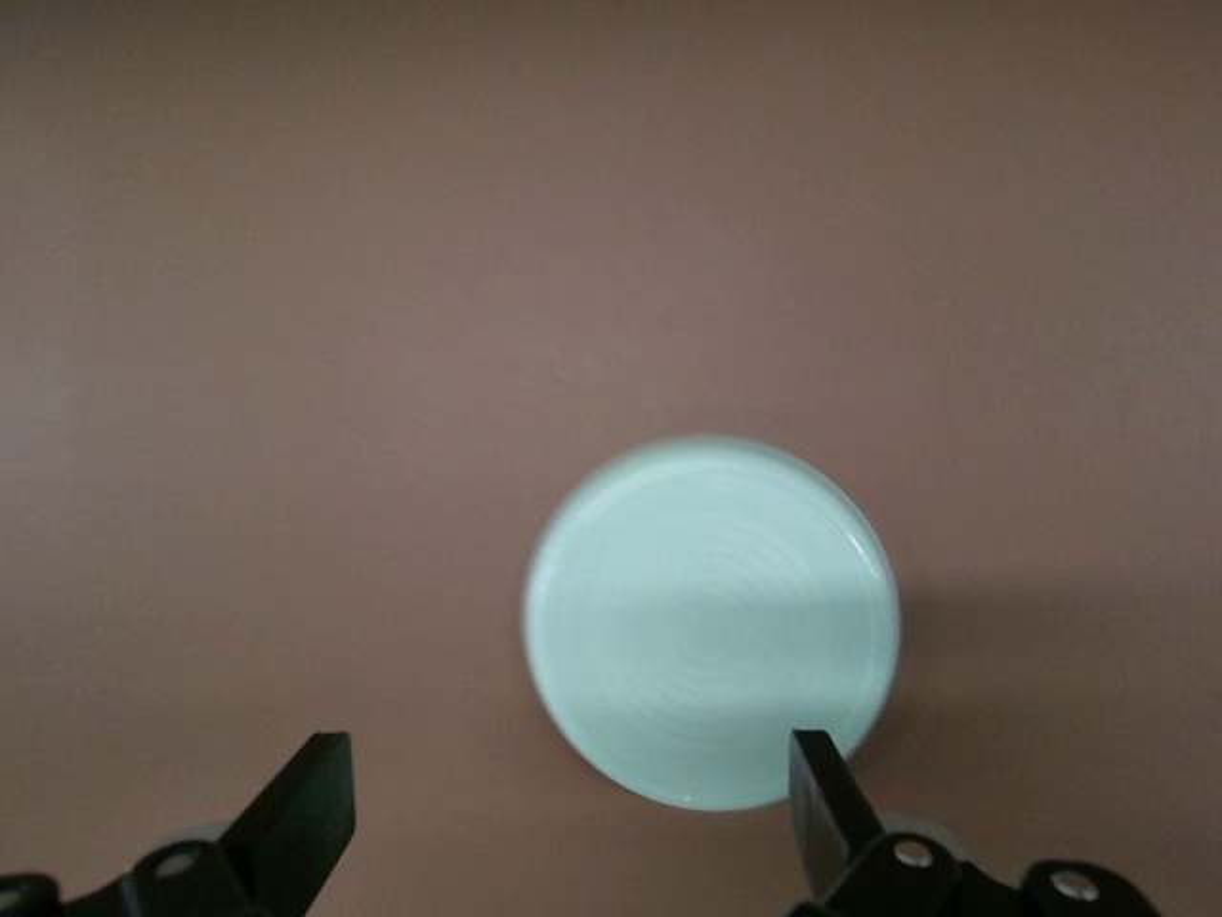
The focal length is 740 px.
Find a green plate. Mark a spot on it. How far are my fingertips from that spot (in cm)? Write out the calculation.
Where the fingertips would meet: at (570, 746), depth ≈ 16.4 cm
Green plate: at (715, 606), depth ≈ 34.5 cm
Ahead = object depth − fingertip depth = 34.5 − 16.4 = 18.1 cm
Right of the fingertips ≈ 5.6 cm
Down from the fingertips ≈ 0.3 cm
Total distance = √(ahead² + right² + down²) = √(18.1² + 5.6² + 0.3²) = 18.9 cm
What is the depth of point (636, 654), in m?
0.349
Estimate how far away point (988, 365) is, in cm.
34.1
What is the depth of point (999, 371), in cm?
34.1
